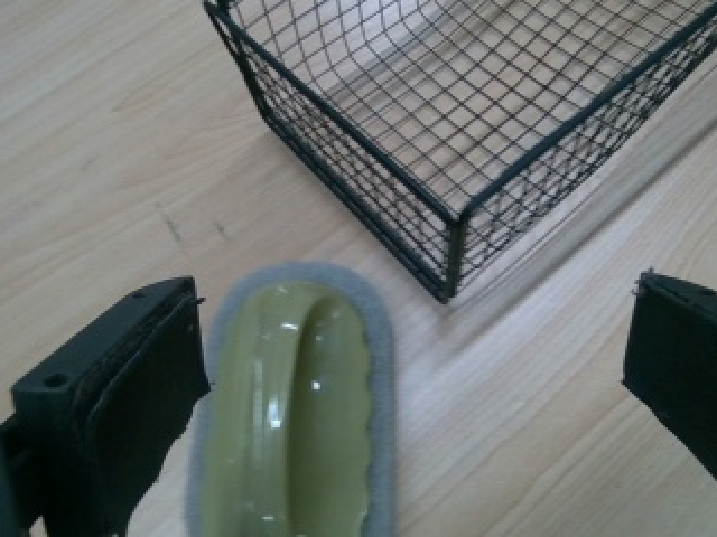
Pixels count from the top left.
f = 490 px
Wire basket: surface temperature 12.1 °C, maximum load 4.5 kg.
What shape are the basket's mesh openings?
Roughly square
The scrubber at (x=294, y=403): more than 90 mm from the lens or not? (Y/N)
Y
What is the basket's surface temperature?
12.1 °C
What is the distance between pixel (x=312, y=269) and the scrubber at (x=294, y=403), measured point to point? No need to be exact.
about 77 mm
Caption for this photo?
A wire basket and a handled scrubber sit on a wooden surface between gripper jaws.
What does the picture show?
It shows a dark wire mesh basket and a green-handled scrubber with a grey pad on a light wood-grain surface, with two dark gripper jaws at the sides.
